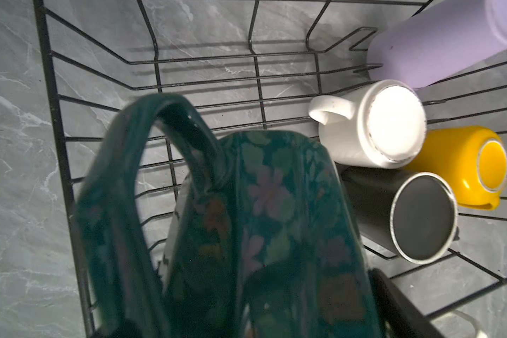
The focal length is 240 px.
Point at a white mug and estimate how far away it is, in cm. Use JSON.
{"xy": [373, 121], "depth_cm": 21.9}
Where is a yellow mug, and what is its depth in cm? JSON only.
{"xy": [462, 154], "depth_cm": 23.6}
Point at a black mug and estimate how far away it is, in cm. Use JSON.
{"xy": [404, 204], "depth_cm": 21.1}
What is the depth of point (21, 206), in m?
0.234
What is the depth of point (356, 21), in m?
0.344
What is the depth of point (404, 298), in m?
0.075
